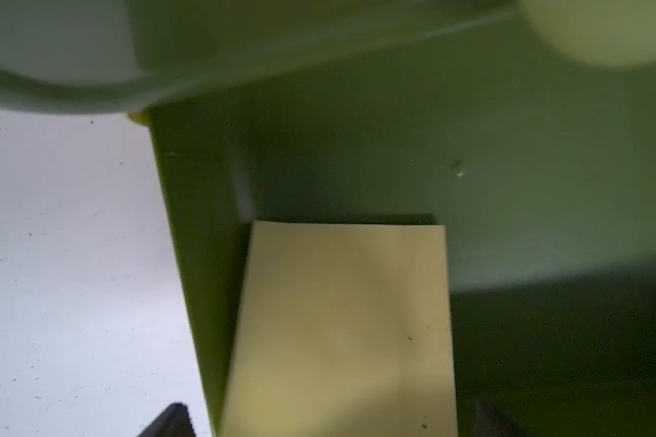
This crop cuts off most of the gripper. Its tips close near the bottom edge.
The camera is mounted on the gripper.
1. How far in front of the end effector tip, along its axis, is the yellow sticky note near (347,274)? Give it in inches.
1.8
